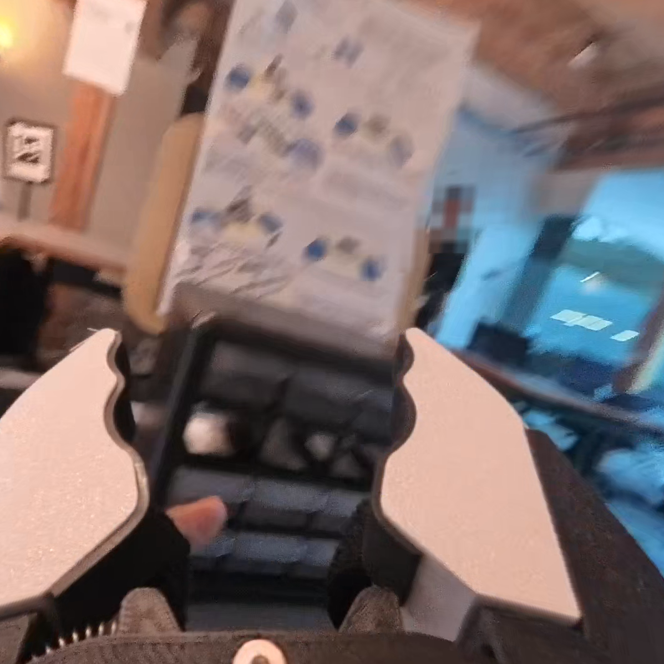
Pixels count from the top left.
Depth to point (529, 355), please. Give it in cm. Close to 355.3 centimeters.
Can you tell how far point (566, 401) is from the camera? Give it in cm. I'd estimate 258.2 centimeters.
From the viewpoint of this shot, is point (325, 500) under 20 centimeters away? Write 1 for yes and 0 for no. 0
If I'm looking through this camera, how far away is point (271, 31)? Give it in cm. That's 50.2 centimeters.
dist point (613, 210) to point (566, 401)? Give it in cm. It's about 392.4 centimeters.
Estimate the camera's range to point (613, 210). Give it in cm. 563.0 centimeters or so.
